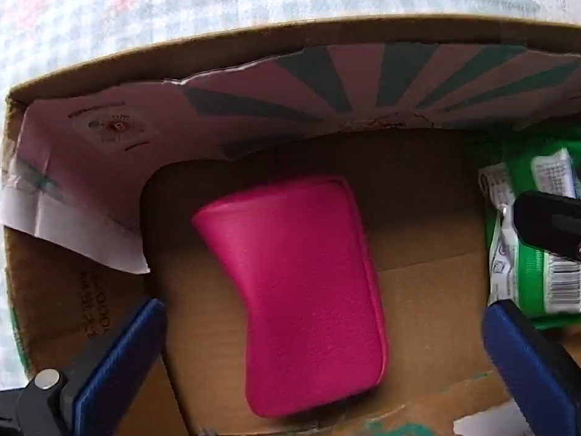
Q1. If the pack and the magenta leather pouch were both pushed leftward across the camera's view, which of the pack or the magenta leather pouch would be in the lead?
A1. the magenta leather pouch

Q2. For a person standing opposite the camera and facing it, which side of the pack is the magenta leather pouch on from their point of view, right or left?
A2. right

